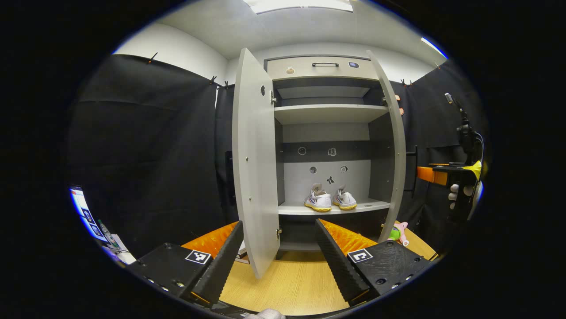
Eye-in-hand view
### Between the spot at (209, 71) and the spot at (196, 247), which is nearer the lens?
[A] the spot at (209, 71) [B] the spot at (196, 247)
B

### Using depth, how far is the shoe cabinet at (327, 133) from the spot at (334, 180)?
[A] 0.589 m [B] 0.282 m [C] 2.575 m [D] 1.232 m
B

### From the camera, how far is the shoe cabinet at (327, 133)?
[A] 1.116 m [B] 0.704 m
B

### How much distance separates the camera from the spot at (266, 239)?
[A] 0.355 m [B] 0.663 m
A

